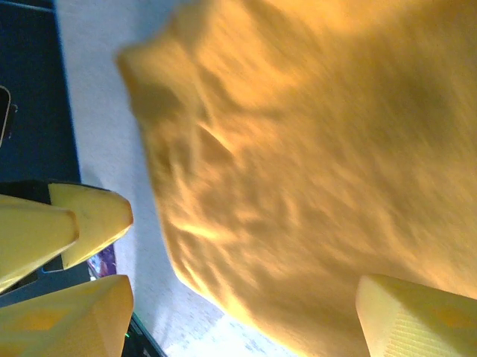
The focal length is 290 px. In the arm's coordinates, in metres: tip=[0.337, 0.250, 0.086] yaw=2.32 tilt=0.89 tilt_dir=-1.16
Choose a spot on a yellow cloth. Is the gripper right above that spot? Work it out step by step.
Yellow cloth: at (308, 126)
Where the gripper would land: (329, 247)
Error right in the image ≈ -0.015 m
Error up in the image ≈ 0.050 m
Image right, in the arm's axes = (cos(yaw), sin(yaw)) = (cos(2.32), sin(2.32)) = (-0.681, 0.732)
Image up, in the arm's axes = (-sin(yaw), cos(yaw)) = (-0.732, -0.681)
Move = error right × image right + error up × image up = -0.015 × (-0.681, 0.732) + 0.050 × (-0.732, -0.681) = (-0.026, -0.045) m
Target = tip + move = (0.337, 0.250) + (-0.026, -0.045) = (0.311, 0.205) m
Length of the move = √((-0.026)² + (-0.045)²) = 0.052 m
Lined up (within 0.02 m)? 0.052 ≥ 0.02, so no
